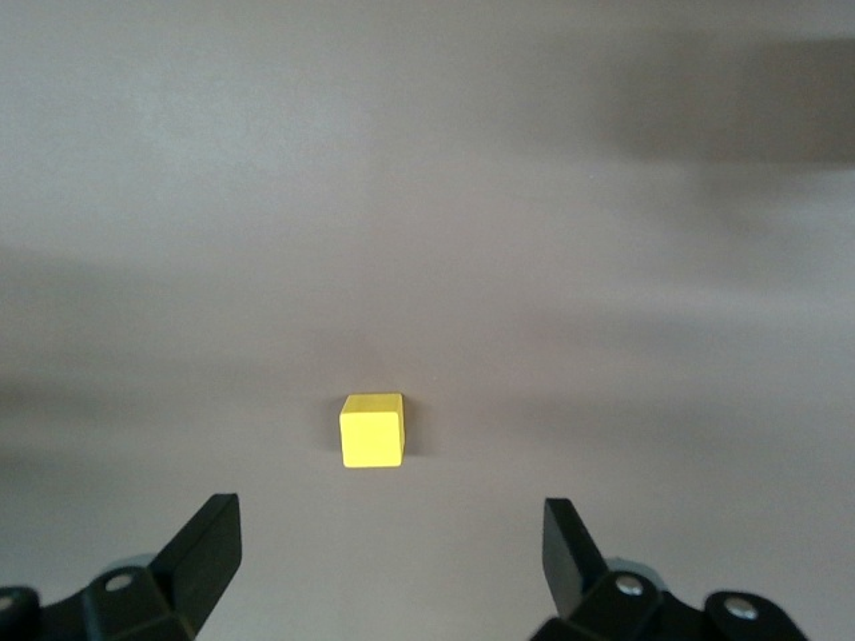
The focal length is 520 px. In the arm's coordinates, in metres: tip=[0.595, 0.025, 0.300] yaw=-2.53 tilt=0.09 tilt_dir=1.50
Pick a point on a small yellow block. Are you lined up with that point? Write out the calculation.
Small yellow block: pixel (372, 417)
Spot straight below the gripper: (434, 326)
Error right in the picture ≈ -0.050 m
Error up in the picture ≈ -0.068 m
Picture right, in the arm's axes = (cos(yaw), sin(yaw)) = (cos(-2.53), sin(-2.53)) = (-0.819, -0.574)
Picture up, in the arm's axes = (-sin(yaw), cos(yaw)) = (0.574, -0.819)
Move = error right × picture right + error up × picture up = -0.050 × (-0.819, -0.574) + (-0.068) × (0.574, -0.819) = (0.002, 0.084) m
Target = tip + move = (0.595, 0.025) + (0.002, 0.084) = (0.597, 0.109) m
Distance to move = √(0.002² + 0.084²) = 0.084 m
Lined up (within 0.02 m)? 0.084 ≥ 0.02, so no
